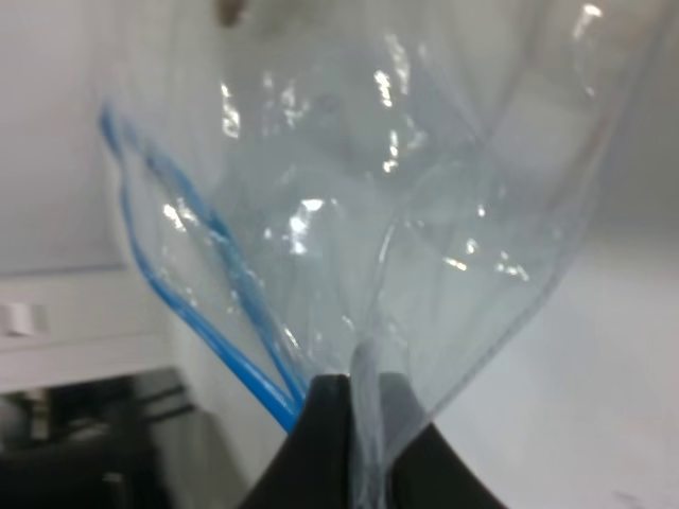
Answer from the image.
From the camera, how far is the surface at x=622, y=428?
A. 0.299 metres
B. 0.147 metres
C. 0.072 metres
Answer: B. 0.147 metres
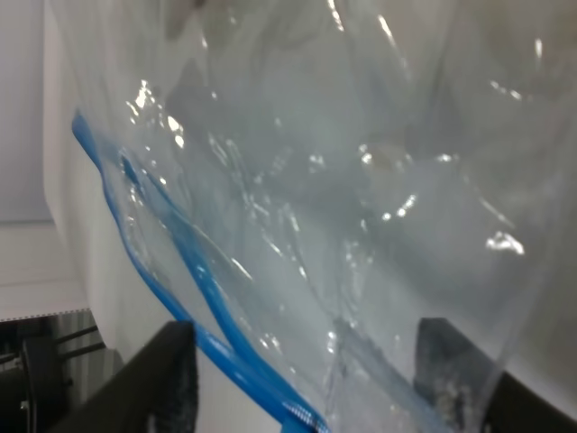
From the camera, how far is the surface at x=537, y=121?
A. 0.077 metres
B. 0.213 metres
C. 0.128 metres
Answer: C. 0.128 metres
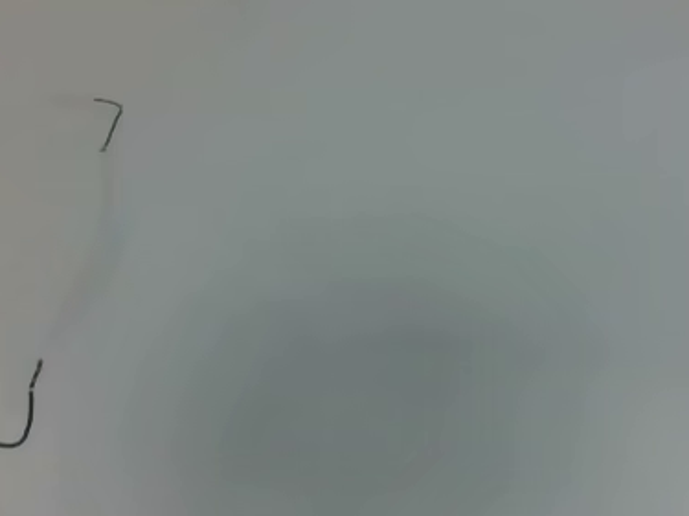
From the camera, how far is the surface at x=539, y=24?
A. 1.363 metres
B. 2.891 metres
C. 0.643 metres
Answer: C. 0.643 metres
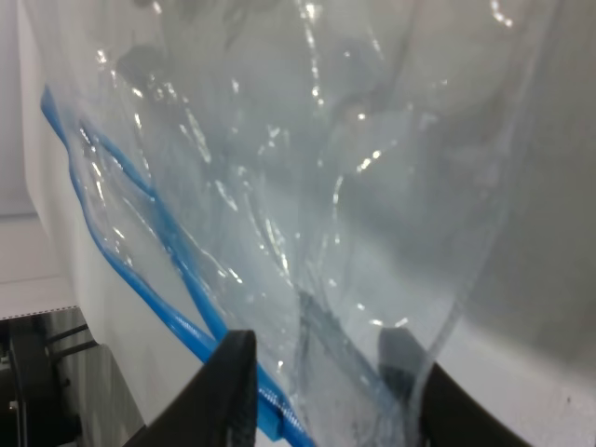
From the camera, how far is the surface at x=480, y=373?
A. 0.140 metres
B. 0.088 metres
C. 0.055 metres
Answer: A. 0.140 metres
